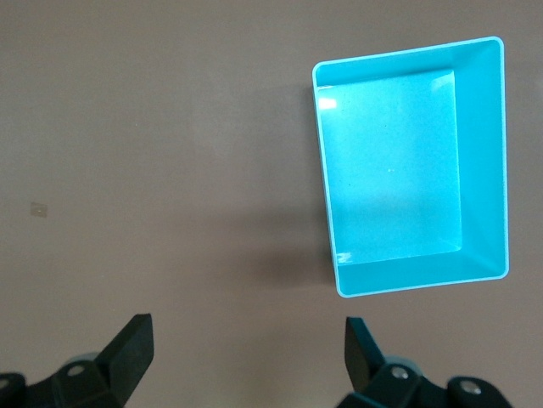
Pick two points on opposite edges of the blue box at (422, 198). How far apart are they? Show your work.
Actual size ≈ 32.0 cm
Endpoints: (406, 50), (432, 285)
Size in pixels = √((432 - 406)² + (285 - 50)²) = 236 px
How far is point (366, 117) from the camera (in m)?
0.521
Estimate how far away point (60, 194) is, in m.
0.552
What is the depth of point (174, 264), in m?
0.568
